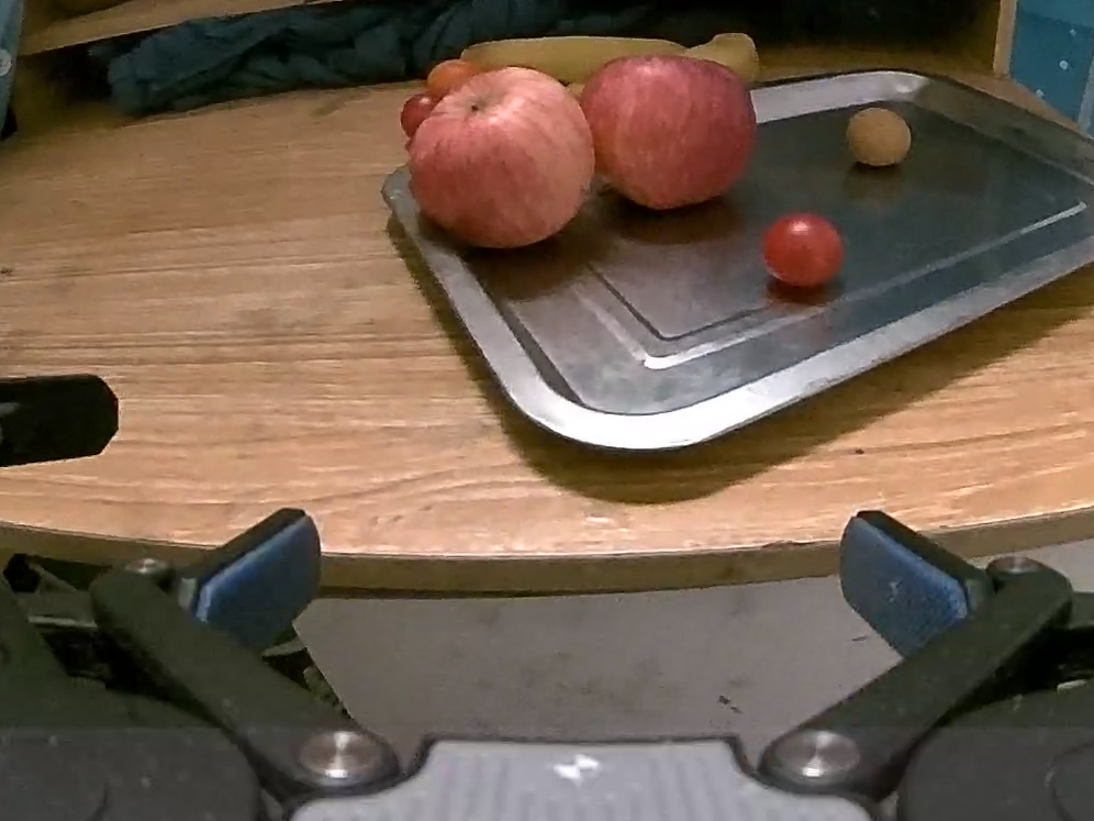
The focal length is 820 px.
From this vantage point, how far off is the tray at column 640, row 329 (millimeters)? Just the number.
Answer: 244
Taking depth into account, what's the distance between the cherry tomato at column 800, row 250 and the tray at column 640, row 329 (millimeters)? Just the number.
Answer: 56
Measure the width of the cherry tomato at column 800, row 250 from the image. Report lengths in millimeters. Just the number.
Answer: 26
